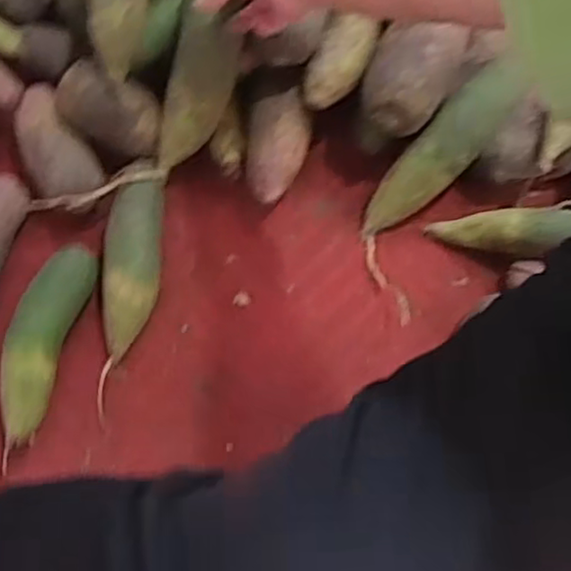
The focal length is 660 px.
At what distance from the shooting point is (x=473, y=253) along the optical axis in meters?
0.759

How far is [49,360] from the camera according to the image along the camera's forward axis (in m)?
0.622

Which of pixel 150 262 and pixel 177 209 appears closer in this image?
pixel 150 262

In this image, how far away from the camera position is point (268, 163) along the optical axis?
0.710 meters

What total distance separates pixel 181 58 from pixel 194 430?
376mm

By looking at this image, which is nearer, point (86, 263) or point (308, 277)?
point (86, 263)

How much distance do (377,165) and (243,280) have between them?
197mm

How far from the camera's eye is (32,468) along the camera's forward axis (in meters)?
0.609

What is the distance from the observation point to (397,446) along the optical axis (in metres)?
0.324

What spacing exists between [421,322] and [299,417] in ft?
0.533

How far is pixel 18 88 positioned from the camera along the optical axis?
68.9cm

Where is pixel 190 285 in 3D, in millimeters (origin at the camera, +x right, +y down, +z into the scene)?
(-105, 1, 713)

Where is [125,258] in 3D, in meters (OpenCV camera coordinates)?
(-0.159, -0.026, 0.644)

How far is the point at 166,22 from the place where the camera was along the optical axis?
670mm

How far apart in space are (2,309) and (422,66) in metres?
0.484

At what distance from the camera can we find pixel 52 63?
712mm

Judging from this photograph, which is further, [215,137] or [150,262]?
[215,137]

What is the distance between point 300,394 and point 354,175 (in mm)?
256

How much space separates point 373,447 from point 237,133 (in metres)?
0.474

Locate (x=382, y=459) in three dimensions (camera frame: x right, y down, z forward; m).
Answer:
(0.045, 0.084, 0.321)

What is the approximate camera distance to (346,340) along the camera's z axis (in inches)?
28.25
